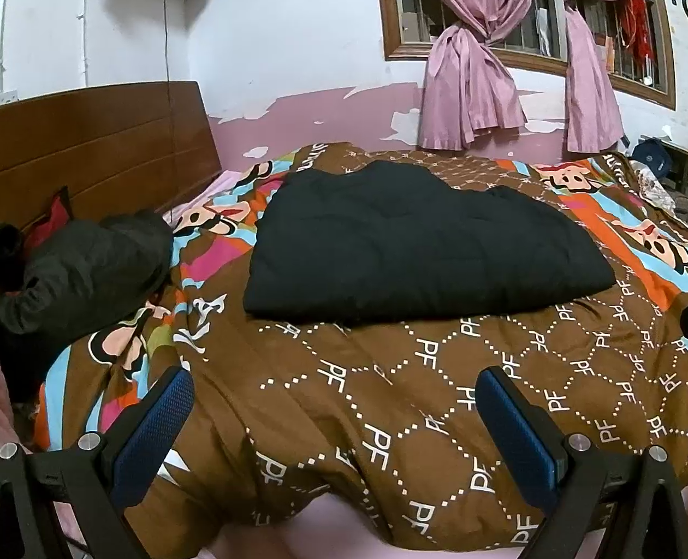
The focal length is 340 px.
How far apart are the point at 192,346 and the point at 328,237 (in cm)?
18.6

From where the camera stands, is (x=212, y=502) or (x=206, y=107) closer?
(x=212, y=502)

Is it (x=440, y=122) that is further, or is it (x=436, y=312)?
(x=440, y=122)

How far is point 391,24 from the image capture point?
1106 mm

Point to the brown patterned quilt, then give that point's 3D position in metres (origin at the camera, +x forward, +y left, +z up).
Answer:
(384, 414), at (0.269, -0.035, -0.115)

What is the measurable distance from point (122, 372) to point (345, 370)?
274mm

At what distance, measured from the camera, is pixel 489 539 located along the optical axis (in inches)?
7.95

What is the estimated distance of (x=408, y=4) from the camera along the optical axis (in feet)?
3.59

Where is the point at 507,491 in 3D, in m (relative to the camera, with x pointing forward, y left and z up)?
(0.229, -0.147, -0.187)

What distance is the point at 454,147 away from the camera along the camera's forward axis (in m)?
1.29

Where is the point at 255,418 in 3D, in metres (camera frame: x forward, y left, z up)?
(0.232, 0.066, -0.106)

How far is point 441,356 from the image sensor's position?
35.9cm

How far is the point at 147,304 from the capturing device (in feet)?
1.55

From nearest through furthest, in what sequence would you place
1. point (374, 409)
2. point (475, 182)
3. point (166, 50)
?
point (374, 409)
point (475, 182)
point (166, 50)

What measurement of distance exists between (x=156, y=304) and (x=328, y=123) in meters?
1.16

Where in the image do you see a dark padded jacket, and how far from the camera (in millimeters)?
[84,272], 362 millimeters

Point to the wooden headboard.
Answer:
(46,152)

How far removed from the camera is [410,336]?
0.37 metres

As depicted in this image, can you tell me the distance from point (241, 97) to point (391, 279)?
1.36 metres

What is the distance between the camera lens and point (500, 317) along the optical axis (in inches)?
16.09
